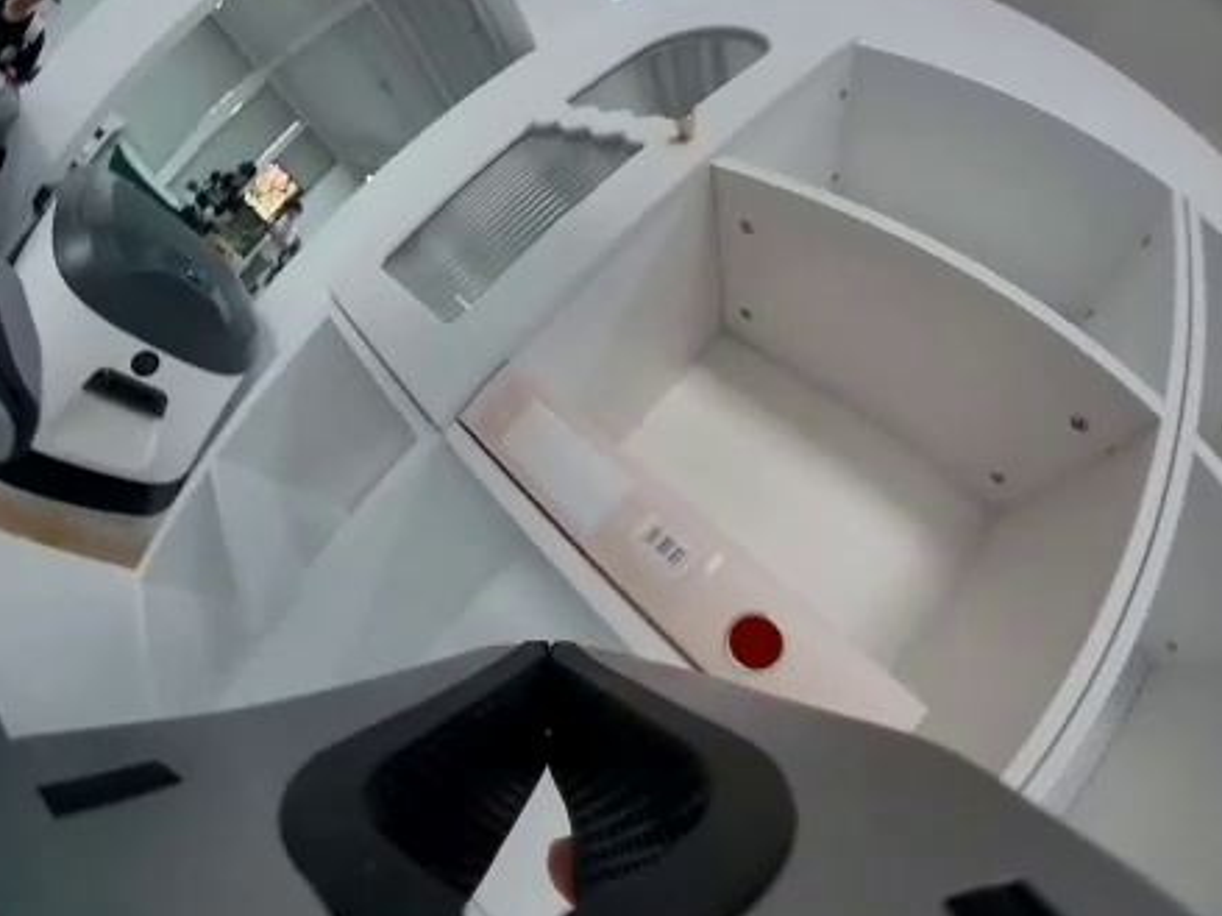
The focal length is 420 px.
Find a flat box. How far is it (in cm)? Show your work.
Position in the image: (680, 572)
Opposite edges: (650, 618), (719, 535)
Size in the image = √((719 - 650)² + (618 - 535)²) = 108 px
Real size ≈ 5.3 cm
Depth = focal length × real size / size in the image = 420 × 5.3 / 108 = 20.6 cm
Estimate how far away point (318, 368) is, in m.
0.46
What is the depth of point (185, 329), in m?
0.60
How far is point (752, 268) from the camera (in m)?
0.36
